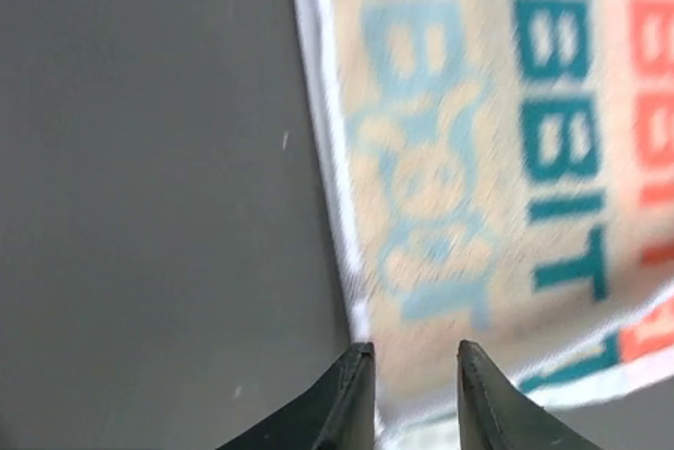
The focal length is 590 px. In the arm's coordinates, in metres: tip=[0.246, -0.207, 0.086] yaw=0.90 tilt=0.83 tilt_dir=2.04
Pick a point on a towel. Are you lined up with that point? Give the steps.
Towel: at (563, 107)
Spot straight below the gripper: (328, 306)
Gap right in the picture ≈ 0.102 m
Gap up in the picture ≈ 0.078 m
Picture right, in the arm's axes = (cos(yaw), sin(yaw)) = (cos(0.90), sin(0.90)) = (0.622, 0.783)
Picture up, in the arm's axes = (-sin(yaw), cos(yaw)) = (-0.783, 0.622)
Move = gap right × picture right + gap up × picture up = 0.102 × (0.622, 0.783) + 0.078 × (-0.783, 0.622) = (0.002, 0.128) m
Goal = tip + move = (0.246, -0.207) + (0.002, 0.128) = (0.248, -0.079) m
Distance to move = √(0.002² + 0.128²) = 0.128 m
Lined up (within 0.02 m)? 0.128 ≥ 0.02, so no
